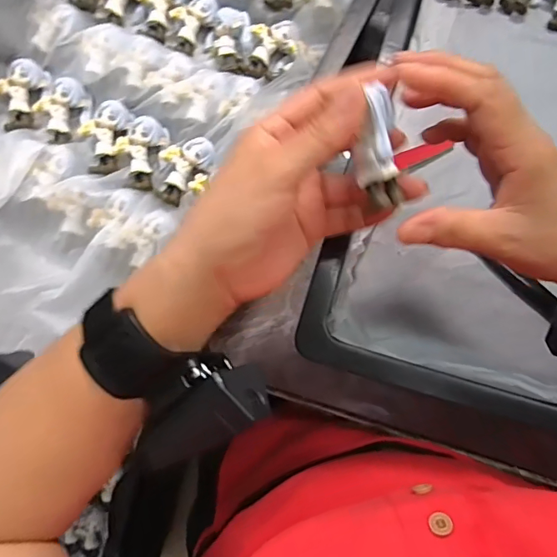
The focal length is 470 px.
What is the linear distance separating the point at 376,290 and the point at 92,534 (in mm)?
643

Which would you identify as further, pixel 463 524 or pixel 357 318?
pixel 357 318

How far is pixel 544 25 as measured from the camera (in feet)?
1.384

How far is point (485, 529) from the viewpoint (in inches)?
9.27

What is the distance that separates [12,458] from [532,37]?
20.50 inches

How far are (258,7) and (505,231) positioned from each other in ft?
1.037

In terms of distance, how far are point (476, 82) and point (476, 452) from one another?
289mm

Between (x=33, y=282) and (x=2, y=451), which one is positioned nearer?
(x=2, y=451)

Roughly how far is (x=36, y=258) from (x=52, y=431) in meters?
0.199

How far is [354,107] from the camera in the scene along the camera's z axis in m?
0.211

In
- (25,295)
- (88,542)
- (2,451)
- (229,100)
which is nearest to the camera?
(2,451)

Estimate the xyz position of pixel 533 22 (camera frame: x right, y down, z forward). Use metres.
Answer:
(0.244, -0.246, 0.425)

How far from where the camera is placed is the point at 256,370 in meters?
0.392

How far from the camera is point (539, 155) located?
223 millimetres

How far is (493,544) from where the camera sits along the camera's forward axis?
22.9 centimetres

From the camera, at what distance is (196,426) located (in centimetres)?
24.8

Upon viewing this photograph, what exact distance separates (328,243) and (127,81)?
24.0 centimetres

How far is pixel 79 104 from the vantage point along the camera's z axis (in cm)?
41.1

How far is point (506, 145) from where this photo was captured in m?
0.222

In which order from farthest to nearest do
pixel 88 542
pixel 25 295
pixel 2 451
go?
pixel 88 542
pixel 25 295
pixel 2 451

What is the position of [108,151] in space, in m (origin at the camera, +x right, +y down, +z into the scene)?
(-0.139, -0.107, 0.395)

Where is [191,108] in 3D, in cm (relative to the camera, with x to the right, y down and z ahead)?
(-7.3, -14.5, 39.9)
